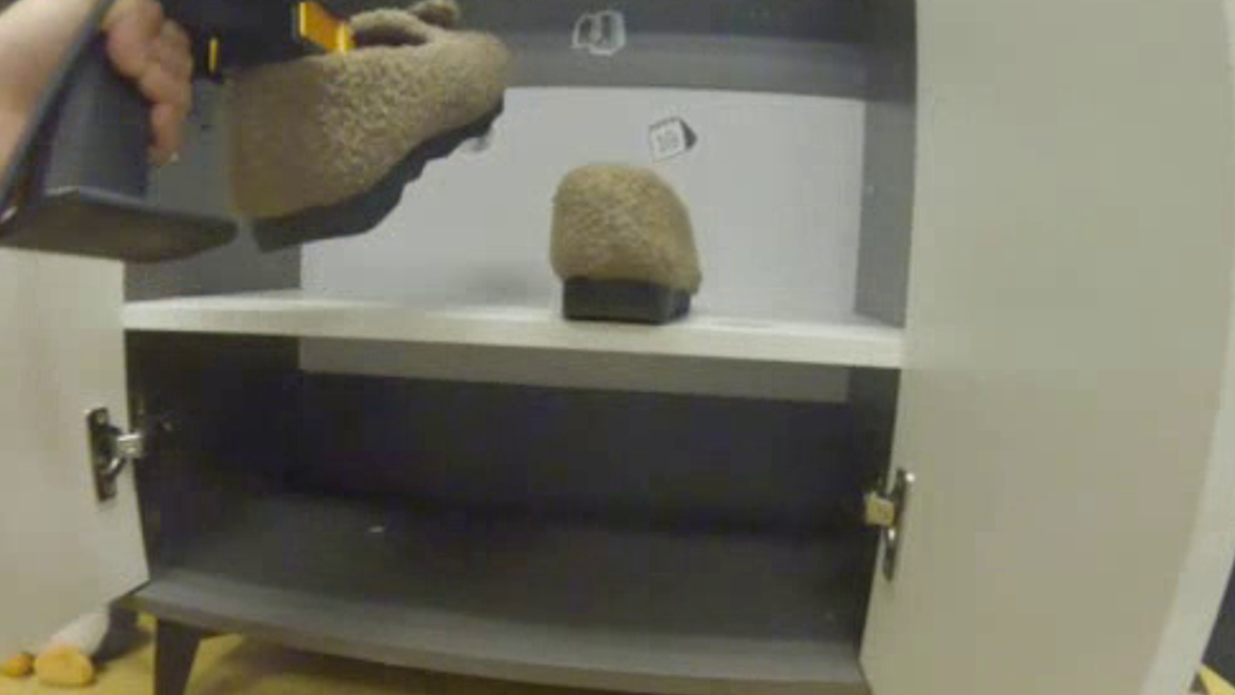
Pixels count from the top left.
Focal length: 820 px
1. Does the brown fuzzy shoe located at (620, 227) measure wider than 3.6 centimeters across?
Yep.
